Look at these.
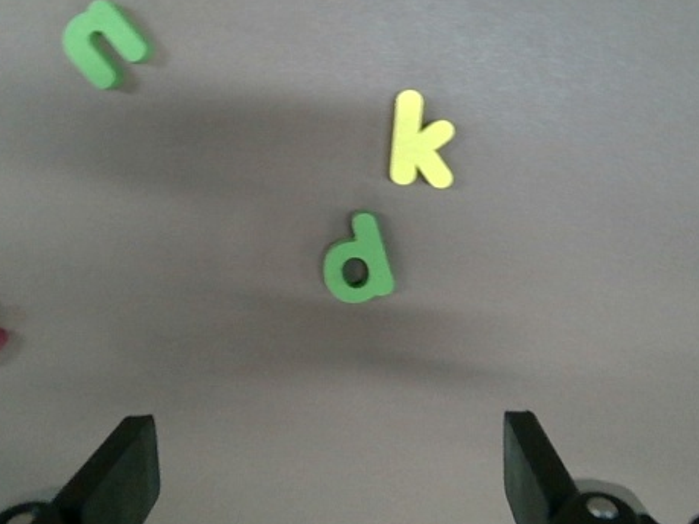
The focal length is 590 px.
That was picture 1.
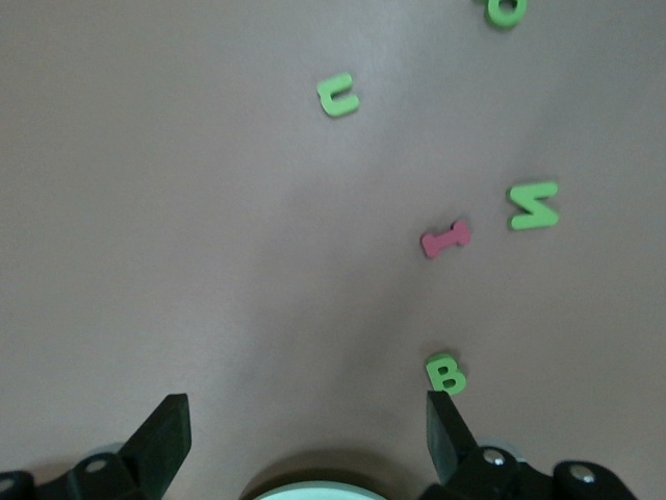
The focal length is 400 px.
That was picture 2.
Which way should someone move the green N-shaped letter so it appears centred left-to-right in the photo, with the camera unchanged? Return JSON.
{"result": "left"}

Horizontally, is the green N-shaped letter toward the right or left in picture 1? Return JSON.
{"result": "left"}

